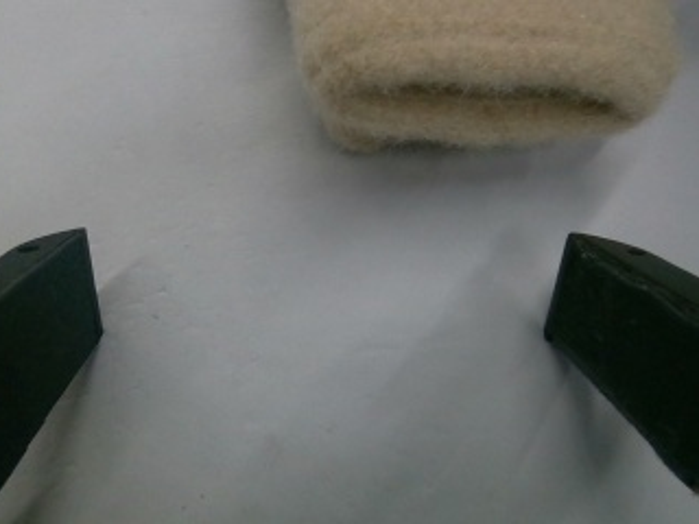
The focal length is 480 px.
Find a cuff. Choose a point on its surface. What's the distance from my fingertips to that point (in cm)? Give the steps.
Where the fingertips would meet: pixel (313, 241), depth ≈ 10.8 cm
Cuff: pixel (486, 66), depth ≈ 8.4 cm
Forward = object depth − fingertip depth = 8.4 − 10.8 = -2.4 cm
Right of the fingertips ≈ 3.0 cm
Down from the fingertips ≈ -3.0 cm
Total distance = √(forward² + right² + down²) = √((-2.4)² + 3.0² + (-3.0)²) = 4.9 cm
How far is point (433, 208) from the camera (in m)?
0.110
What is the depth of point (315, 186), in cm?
11.2
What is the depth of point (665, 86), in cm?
8.6
